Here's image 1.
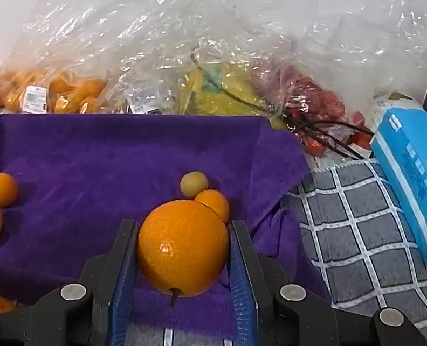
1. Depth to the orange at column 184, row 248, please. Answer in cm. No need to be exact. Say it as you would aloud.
Ten centimetres.
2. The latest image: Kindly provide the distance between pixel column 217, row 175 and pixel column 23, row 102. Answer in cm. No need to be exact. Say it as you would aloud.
Thirty centimetres.
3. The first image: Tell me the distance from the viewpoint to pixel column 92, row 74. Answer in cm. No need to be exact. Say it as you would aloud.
Forty-one centimetres.
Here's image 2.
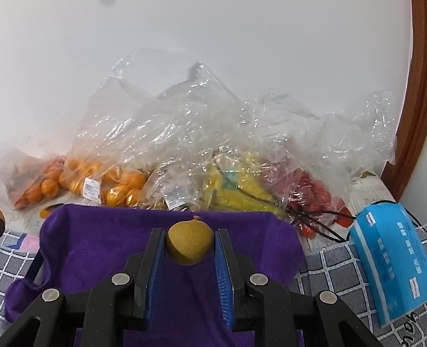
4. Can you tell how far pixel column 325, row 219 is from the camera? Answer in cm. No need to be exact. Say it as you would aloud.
Thirty-one centimetres.
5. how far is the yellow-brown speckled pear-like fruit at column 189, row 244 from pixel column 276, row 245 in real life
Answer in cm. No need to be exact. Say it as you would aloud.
Nineteen centimetres.
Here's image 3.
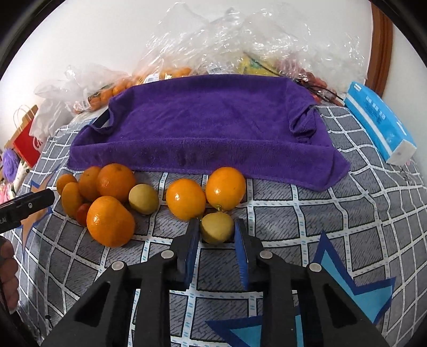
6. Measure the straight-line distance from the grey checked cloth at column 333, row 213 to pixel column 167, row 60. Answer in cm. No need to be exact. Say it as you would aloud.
Forty-three centimetres.
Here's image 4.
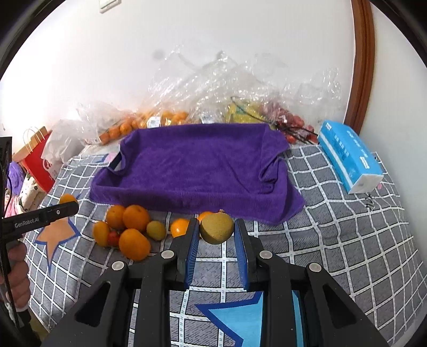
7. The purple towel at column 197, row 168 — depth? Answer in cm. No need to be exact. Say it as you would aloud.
Thirty centimetres.
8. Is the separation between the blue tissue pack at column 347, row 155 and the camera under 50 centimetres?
Yes.
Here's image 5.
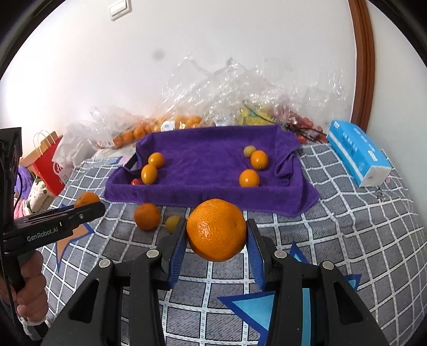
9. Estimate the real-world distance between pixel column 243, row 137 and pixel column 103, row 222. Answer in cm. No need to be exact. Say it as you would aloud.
Thirty-four centimetres.
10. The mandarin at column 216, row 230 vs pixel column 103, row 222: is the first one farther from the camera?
No.
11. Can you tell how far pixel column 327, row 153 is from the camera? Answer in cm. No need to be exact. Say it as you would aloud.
Twenty-nine centimetres.
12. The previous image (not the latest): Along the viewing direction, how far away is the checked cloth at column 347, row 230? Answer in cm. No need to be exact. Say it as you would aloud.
Eighteen centimetres.
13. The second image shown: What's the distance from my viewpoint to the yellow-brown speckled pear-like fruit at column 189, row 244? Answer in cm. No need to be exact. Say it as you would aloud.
Eleven centimetres.
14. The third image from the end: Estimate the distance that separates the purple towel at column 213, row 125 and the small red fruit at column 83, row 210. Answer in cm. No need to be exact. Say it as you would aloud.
Eighteen centimetres.
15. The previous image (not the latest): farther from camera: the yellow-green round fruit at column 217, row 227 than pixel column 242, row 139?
No.
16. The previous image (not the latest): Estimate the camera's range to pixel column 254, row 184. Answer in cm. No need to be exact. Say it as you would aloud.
Twenty-six centimetres.
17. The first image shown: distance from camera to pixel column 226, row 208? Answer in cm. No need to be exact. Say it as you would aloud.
Twenty-seven centimetres.
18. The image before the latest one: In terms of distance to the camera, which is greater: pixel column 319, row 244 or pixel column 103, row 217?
Pixel column 103, row 217.
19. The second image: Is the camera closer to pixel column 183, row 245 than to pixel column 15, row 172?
Yes.
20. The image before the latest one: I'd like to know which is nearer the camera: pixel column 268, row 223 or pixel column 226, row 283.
Pixel column 226, row 283.
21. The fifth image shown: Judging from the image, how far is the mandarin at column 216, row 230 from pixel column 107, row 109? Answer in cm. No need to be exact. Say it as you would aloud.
Forty-seven centimetres.
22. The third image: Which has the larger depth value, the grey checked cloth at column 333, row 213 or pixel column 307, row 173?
Pixel column 307, row 173.
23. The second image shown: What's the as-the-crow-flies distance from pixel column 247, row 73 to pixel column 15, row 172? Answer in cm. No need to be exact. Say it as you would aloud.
Forty-four centimetres.
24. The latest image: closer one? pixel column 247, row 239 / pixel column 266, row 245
Pixel column 266, row 245.
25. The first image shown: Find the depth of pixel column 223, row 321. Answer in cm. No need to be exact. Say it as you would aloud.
Twenty-one centimetres.
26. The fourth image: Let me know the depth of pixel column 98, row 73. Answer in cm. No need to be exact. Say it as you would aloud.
Thirty-seven centimetres.
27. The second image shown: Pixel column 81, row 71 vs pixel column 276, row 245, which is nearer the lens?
Pixel column 276, row 245.
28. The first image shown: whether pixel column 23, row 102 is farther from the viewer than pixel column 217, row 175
Yes.
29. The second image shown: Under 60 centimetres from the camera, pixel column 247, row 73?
Yes.
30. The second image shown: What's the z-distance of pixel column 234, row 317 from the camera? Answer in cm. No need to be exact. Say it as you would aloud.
Six centimetres.
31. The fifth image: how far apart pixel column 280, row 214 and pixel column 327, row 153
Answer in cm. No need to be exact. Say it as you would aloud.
Nineteen centimetres.
